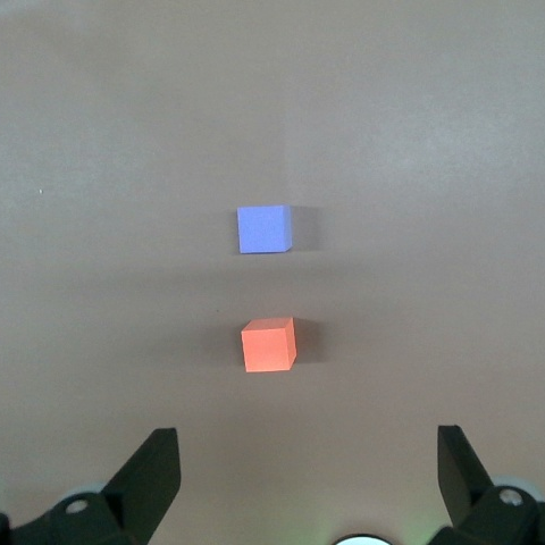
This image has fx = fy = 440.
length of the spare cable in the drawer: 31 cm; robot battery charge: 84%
(1) Give the up/down error between the gripper's forward axis and the purple block at 262,227, measured in the wrist camera view. Tell me briefly.
Solution: I'd say 72 millimetres up.
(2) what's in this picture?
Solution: two small coloured cubes, one blue and one orange, sit on a plain grey-brown surface with black gripper fingers at the bottom edge.
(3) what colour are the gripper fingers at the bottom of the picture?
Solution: black
(4) what sideways move puts the gripper in line with the purple block at 262,227? Tell me briefly.
Solution: Just about 83 millimetres left.
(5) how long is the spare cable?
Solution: the spare cable is 31 cm long.
(6) how far ahead along the gripper direction is the purple block at 262,227
Tell me briefly.
Solution: Around 422 millimetres to go.
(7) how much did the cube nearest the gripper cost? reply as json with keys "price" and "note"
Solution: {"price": null, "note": "can't tell the price from a photo"}
